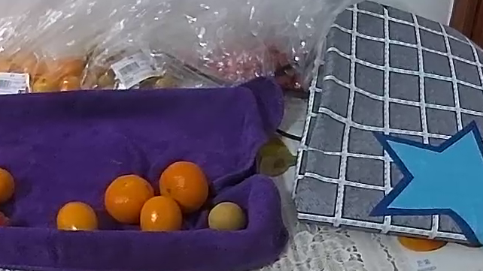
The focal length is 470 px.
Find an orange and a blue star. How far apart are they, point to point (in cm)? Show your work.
Orange: pixel (126, 196), depth ≈ 34.9 cm
Blue star: pixel (451, 179), depth ≈ 37.7 cm
Offset across the image ≈ 27.2 cm
Depth offset = 37.7 - 34.9 = 2.8 cm
Distance = √(offset across the image² + depth offset²) = √(27.2² + 2.8²) = 27.3 cm
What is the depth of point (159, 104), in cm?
47.1
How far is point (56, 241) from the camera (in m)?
0.311
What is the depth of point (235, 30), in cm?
50.2
